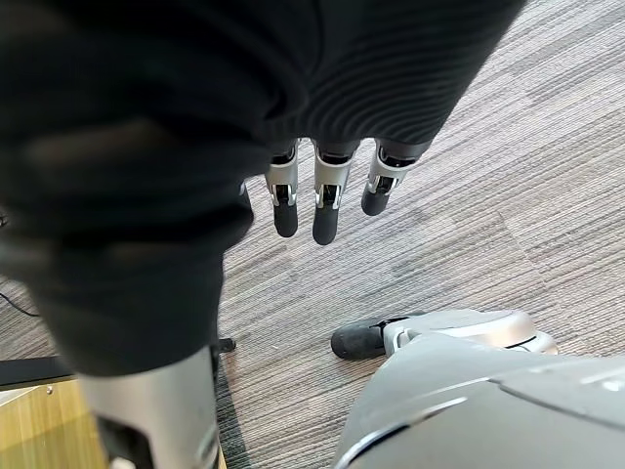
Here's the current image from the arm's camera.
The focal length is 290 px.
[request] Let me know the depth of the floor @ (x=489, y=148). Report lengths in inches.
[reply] 20.9 inches
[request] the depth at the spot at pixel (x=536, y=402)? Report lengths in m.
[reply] 0.088 metres
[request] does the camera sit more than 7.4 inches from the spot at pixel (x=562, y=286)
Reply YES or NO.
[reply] YES
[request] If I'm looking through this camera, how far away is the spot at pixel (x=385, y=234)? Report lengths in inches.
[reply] 22.1 inches
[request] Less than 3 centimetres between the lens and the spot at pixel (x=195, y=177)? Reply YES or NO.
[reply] NO
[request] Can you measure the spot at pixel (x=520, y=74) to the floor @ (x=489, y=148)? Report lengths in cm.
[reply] 15.2 centimetres
